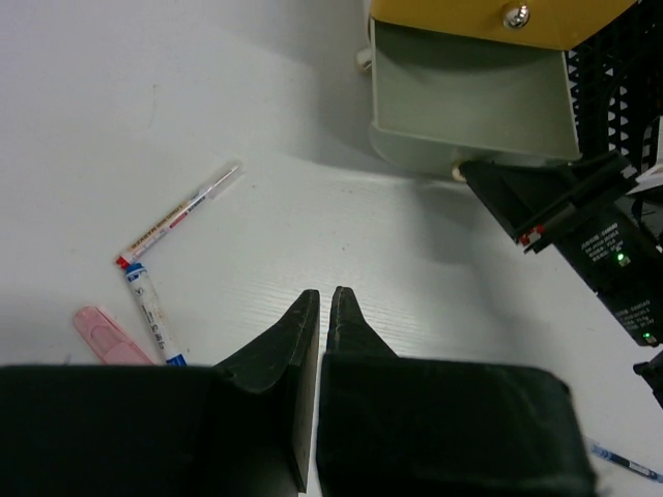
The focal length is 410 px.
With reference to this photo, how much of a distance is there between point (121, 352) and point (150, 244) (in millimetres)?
87

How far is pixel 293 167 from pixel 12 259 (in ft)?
0.776

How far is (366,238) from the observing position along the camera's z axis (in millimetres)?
396

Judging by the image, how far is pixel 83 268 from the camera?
0.315 metres

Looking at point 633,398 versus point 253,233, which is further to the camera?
point 633,398

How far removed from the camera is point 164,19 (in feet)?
1.215

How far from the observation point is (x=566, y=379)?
442 mm

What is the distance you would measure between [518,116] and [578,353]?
0.894 feet

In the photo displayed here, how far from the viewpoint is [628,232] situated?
0.300 metres

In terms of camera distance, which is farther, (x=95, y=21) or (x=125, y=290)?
(x=95, y=21)

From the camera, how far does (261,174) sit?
37.4cm

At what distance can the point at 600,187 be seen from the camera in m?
0.301

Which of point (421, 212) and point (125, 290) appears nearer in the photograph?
point (125, 290)

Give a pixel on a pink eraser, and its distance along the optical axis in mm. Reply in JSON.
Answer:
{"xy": [104, 331], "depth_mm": 304}

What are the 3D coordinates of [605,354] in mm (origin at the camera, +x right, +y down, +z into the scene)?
(316, 117, 466)

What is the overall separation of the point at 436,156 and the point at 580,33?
182 millimetres

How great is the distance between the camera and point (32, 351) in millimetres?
295

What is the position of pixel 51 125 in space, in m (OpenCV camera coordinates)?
(-0.230, -0.104, 0.325)
